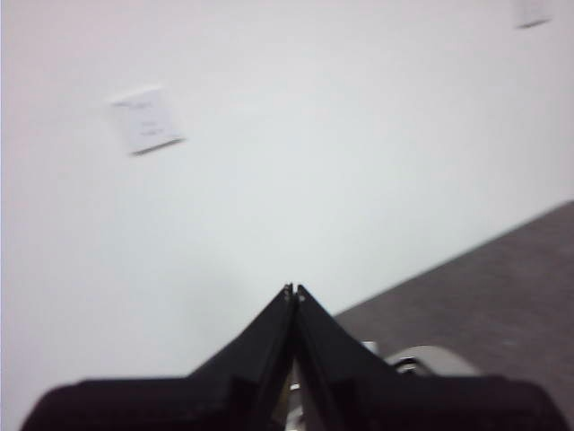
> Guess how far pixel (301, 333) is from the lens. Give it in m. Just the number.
0.103
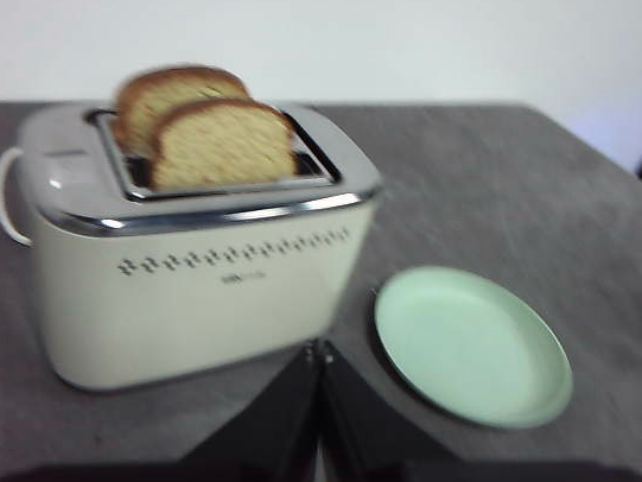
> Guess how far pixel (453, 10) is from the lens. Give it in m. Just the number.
0.960
